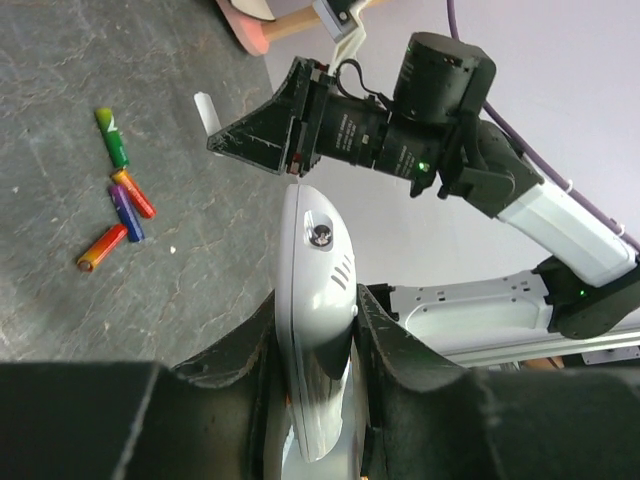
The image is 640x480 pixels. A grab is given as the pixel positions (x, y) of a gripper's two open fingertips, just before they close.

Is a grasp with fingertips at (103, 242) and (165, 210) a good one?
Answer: No

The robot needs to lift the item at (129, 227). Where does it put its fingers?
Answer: [[93, 182], [134, 172]]

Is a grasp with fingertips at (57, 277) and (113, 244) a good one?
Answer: No

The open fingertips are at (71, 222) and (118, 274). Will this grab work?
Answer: Yes

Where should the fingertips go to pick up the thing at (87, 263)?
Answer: [[84, 227], [113, 265]]

